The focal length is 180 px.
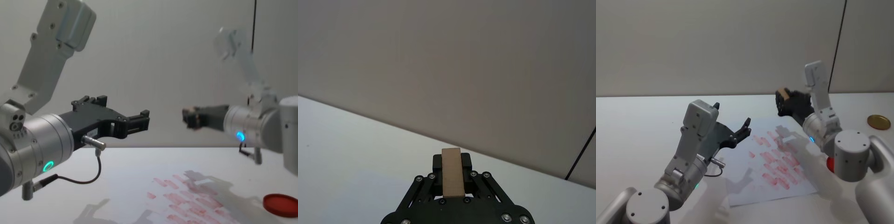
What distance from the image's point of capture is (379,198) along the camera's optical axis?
0.290 meters

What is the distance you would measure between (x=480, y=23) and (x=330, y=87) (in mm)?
433

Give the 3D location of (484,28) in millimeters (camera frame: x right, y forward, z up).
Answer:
(68, 343, 157)

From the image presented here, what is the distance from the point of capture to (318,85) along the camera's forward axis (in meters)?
0.516

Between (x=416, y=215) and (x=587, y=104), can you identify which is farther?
(x=587, y=104)

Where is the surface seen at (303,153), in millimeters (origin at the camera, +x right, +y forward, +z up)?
(-274, 343, -79)

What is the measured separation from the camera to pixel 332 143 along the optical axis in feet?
1.232

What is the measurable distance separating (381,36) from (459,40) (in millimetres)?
181

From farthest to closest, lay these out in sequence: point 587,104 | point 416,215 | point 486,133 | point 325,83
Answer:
point 325,83
point 486,133
point 587,104
point 416,215

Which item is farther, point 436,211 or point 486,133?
point 486,133

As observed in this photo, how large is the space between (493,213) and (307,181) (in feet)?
1.086

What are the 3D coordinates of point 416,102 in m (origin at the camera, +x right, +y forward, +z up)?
(-0.077, 0.442, 0.024)

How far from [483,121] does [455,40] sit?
0.183 m

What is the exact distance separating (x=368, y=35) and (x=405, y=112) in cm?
19.7

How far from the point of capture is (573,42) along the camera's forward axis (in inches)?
12.09

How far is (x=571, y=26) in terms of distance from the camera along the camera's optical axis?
301 mm

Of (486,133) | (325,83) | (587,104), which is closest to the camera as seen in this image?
(587,104)

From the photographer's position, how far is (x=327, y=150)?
358mm

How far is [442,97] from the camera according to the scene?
1.368 feet

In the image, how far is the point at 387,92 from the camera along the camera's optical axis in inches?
18.05

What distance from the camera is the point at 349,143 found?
1.254 ft

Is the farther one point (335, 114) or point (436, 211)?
point (335, 114)
